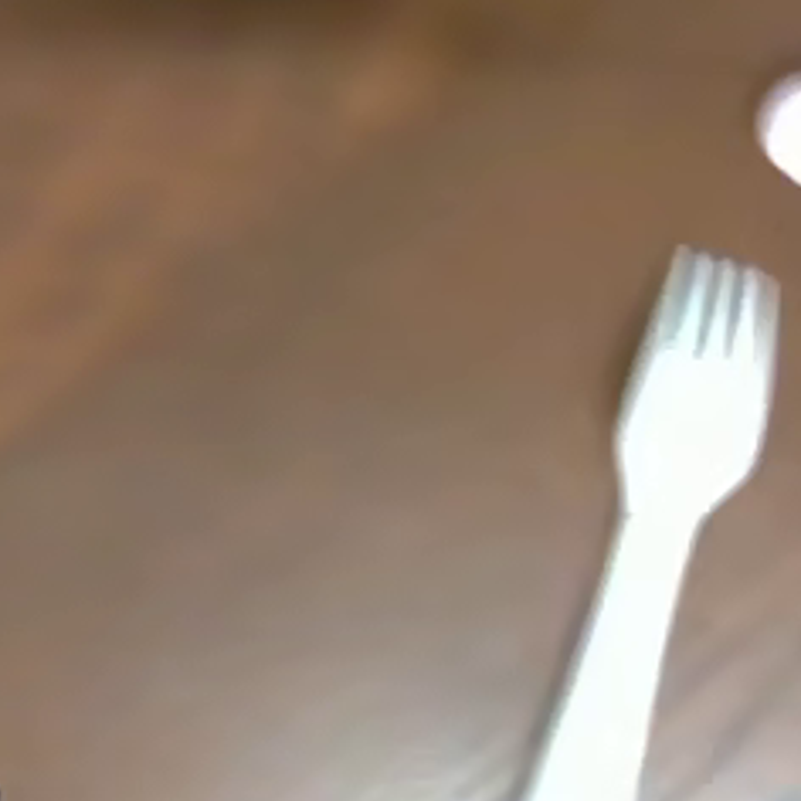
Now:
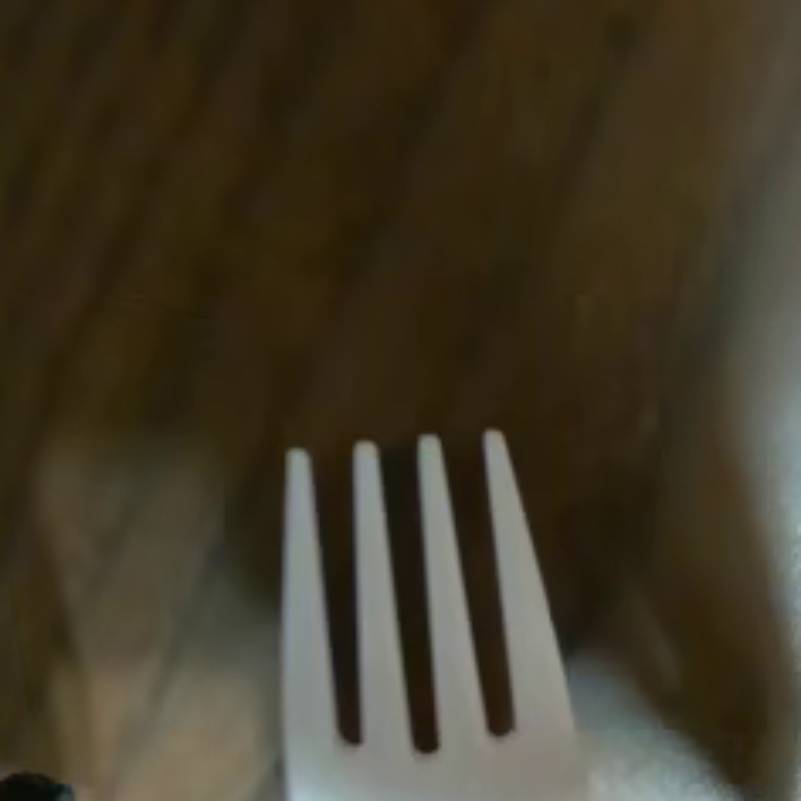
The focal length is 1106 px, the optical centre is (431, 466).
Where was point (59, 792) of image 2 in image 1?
on the gripper
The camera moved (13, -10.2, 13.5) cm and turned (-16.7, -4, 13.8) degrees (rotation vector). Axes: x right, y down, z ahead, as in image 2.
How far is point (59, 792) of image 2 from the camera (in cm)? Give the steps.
Match in image 1: it moves with the camera, so can't triangulate
Depth by eye ~ 9.2 cm
